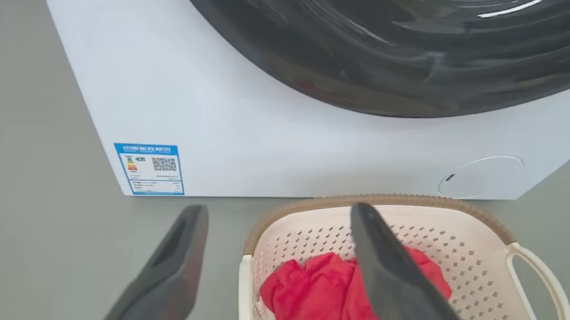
the point at (164, 25) compared to the basket @ (476, 268), nearer: the point at (164, 25)
direct distance the basket @ (476, 268)–the point at (430, 99): 9 inches
the point at (90, 78) distance to camera: 14 inches
the point at (430, 99) or the point at (483, 129) in front: the point at (430, 99)
farther target (the point at (345, 306), the point at (417, 20)): the point at (345, 306)
